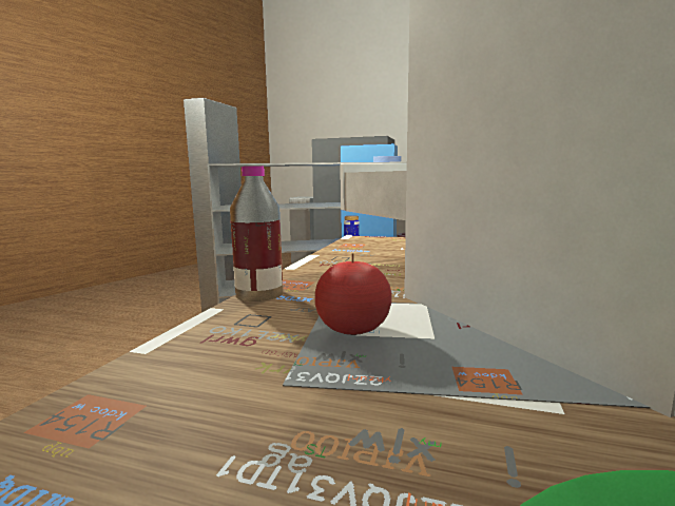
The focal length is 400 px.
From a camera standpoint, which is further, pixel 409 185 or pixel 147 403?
pixel 409 185

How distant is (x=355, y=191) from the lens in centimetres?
68.4

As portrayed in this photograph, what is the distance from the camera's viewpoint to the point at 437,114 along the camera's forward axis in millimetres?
458

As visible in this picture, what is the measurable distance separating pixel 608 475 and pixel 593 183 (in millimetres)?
207

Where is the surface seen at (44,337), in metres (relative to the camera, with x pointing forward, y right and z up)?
(1.983, -1.464, -0.425)

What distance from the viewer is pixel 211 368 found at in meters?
0.36

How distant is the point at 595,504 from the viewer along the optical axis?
0.19 meters

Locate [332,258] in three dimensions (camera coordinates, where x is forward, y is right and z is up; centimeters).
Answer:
(81.9, -1.0, -1.2)

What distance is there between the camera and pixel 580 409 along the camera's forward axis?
28.7 centimetres

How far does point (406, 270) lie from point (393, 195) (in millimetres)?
115

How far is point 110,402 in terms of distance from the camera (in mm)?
305

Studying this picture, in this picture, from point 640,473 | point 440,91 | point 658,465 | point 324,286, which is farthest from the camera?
point 440,91

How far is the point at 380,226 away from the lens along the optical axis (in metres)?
2.08

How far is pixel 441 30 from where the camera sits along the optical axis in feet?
1.44

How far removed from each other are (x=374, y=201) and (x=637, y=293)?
394mm

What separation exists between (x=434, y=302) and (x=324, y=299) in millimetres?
167

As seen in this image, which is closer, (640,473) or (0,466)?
(640,473)
